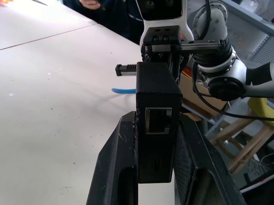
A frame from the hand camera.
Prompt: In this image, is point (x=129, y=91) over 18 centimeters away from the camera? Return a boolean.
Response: true

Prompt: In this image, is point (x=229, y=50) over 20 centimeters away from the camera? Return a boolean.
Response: true

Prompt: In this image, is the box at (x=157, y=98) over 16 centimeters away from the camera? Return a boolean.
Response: false

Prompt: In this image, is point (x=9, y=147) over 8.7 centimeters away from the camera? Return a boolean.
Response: true

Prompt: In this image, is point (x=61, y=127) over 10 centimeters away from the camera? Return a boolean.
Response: true

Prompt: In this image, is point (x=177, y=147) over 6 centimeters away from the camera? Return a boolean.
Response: true

